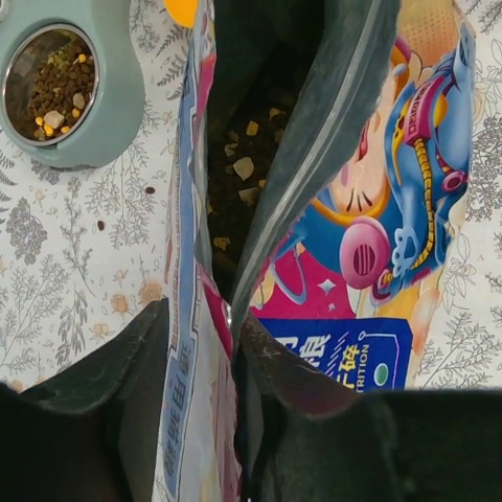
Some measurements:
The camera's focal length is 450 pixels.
In the left-right direction, how far is the mint-green double feeder at <29, 26> from the fingers?
A. 16.9 centimetres to the right
B. 16.9 centimetres to the left
B. 16.9 centimetres to the left
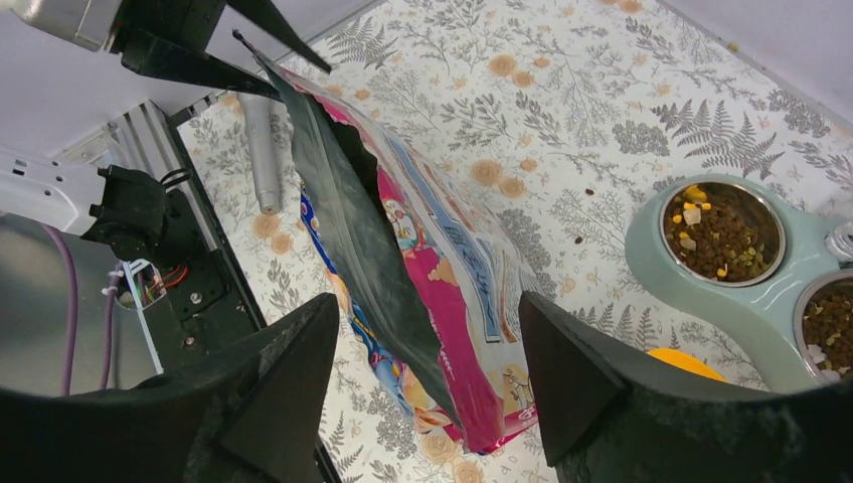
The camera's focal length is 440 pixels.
In the left-right direction, how far is the mint-green double feeder at <750, 307> from the fingers?
A. 30.2 centimetres to the left
B. 30.2 centimetres to the right
B. 30.2 centimetres to the right
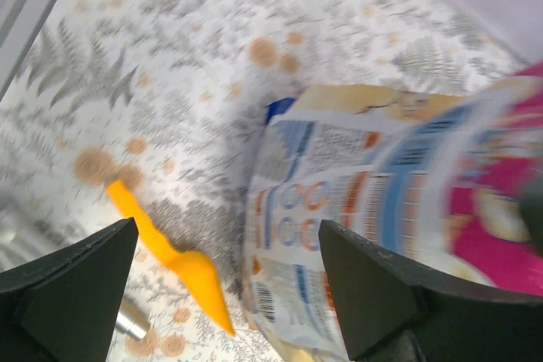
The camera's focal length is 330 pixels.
In the left-right direction, how far is the yellow-orange scoop at <191, 264> from the fingers?
A. 4.4 centimetres to the left
B. 4.4 centimetres to the right
A. 4.4 centimetres to the left
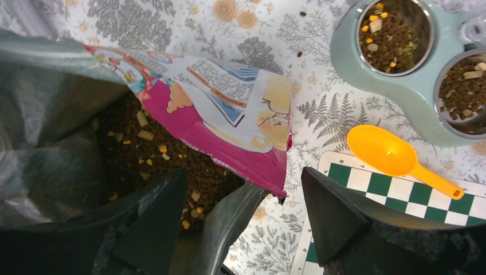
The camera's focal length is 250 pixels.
In the left-right direction, how far is the mint-green double feeder at <410, 87> from the fingers?
A. 24.8 centimetres to the right
B. 24.8 centimetres to the left
A. 24.8 centimetres to the right
